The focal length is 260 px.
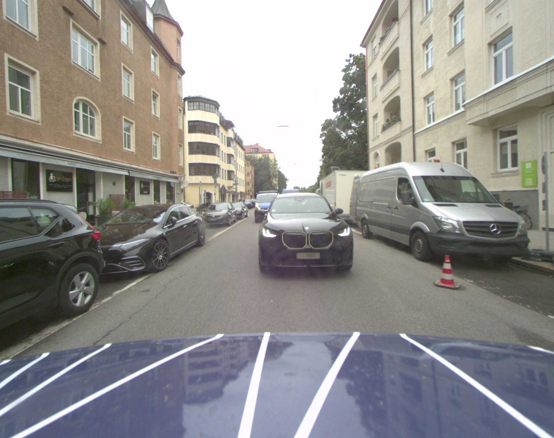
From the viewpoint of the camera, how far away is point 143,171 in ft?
59.3

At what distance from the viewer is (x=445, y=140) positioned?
1557 centimetres

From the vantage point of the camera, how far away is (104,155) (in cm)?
1411

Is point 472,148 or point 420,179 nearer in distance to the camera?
point 420,179

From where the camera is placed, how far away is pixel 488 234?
5442 mm

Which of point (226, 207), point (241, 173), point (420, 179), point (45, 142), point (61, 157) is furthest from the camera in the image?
point (241, 173)

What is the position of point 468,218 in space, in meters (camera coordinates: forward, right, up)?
(5.64, 3.94, 0.02)

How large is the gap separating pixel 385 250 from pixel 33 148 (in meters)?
13.4

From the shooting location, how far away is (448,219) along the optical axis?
5720 millimetres

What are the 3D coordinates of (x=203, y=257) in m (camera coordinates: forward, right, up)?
(7.91, -2.22, -1.12)

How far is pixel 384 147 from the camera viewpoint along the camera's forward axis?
2459cm

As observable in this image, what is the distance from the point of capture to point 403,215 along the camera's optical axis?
23.4 ft

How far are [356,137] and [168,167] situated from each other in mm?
35523

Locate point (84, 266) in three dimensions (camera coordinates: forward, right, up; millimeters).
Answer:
(3761, -2774, -678)

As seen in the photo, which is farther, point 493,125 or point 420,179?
point 493,125

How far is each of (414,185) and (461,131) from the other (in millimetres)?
10291

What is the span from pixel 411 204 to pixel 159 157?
64.8 feet

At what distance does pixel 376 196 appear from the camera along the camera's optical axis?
9066mm

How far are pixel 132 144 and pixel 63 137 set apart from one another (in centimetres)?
580

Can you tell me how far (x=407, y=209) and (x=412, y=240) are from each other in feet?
2.60

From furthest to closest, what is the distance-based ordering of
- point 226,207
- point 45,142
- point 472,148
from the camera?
point 226,207 > point 472,148 > point 45,142

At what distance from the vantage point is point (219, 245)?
9.86 m

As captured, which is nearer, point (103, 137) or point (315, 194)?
point (103, 137)
